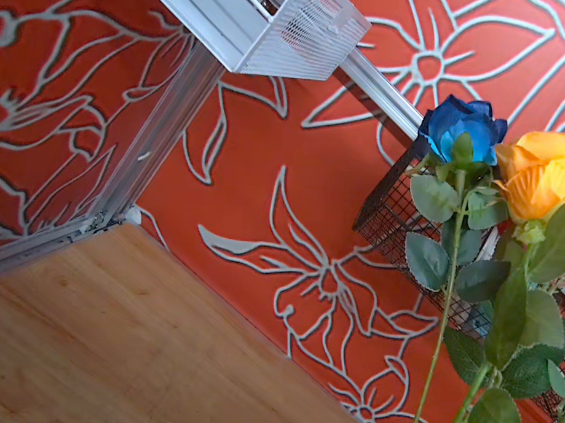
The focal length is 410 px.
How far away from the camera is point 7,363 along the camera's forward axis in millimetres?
460

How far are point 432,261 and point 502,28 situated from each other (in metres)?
0.357

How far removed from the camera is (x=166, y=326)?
1.946 ft

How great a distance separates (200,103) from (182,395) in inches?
14.60

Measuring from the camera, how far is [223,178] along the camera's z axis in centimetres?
67.2

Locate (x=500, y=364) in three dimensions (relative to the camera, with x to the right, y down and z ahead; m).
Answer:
(0.136, 0.091, 0.232)

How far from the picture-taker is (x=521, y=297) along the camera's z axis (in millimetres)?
226

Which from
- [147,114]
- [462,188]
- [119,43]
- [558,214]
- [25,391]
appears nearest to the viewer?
[558,214]

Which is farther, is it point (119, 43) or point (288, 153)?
point (288, 153)

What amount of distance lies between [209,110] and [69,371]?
0.352 meters

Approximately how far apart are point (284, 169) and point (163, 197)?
0.204 meters

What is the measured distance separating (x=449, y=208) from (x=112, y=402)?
15.68 inches

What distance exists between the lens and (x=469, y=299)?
0.274 meters

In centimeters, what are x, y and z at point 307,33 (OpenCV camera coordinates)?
(2.4, -13.4, 34.4)

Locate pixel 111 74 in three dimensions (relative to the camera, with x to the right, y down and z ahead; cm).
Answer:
(-17.6, -13.9, 52.2)

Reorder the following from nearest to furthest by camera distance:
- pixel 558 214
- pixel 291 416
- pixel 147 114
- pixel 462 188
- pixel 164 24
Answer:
pixel 558 214 → pixel 462 188 → pixel 164 24 → pixel 291 416 → pixel 147 114

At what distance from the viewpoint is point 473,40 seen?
19.68 inches

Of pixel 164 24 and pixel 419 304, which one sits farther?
pixel 419 304

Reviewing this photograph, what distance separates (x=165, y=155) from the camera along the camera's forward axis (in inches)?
27.20

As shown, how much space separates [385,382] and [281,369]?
0.172 meters

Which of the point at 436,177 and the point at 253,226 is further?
the point at 253,226

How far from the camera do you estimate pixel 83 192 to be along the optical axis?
2.195 ft

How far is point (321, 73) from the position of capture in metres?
0.478
